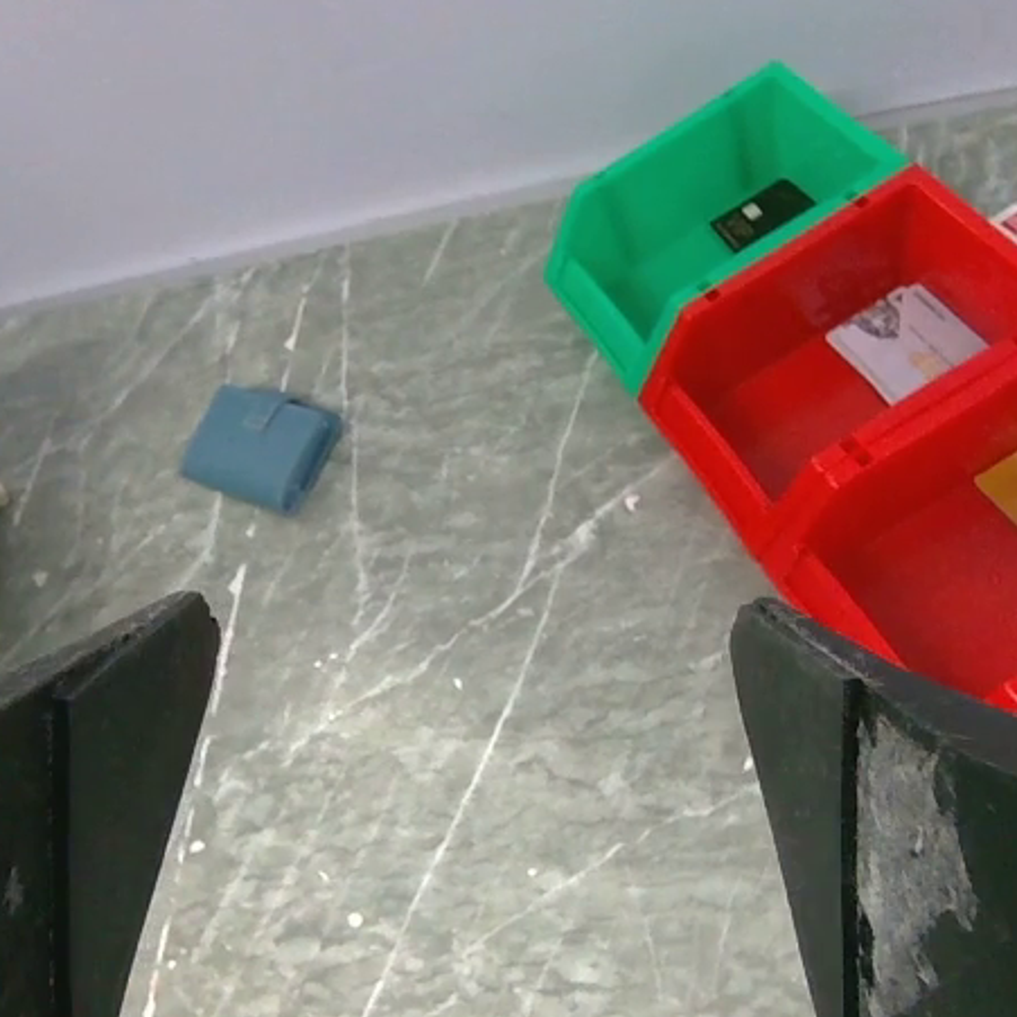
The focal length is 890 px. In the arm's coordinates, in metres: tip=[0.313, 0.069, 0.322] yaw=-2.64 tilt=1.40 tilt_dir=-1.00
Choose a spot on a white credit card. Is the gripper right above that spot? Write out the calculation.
White credit card: pixel (907, 339)
Going straight down, the gripper lands at: (741, 851)
Error right in the picture ≈ 0.122 m
Error up in the picture ≈ 0.257 m
Picture right, in the arm's axes = (cos(yaw), sin(yaw)) = (cos(-2.64), sin(-2.64)) = (-0.877, -0.481)
Picture up, in the arm's axes = (-sin(yaw), cos(yaw)) = (0.481, -0.877)
Move = error right · picture right + error up · picture up = 0.122 · (-0.877, -0.481) + 0.257 · (0.481, -0.877) = (0.017, -0.284) m
New position = tip + move = (0.313, 0.069) + (0.017, -0.284) = (0.330, -0.215) m
Length of the move = √(0.017² + (-0.284)²) = 0.285 m
Lined up (within 0.02 m)? 0.285 ≥ 0.02, so no
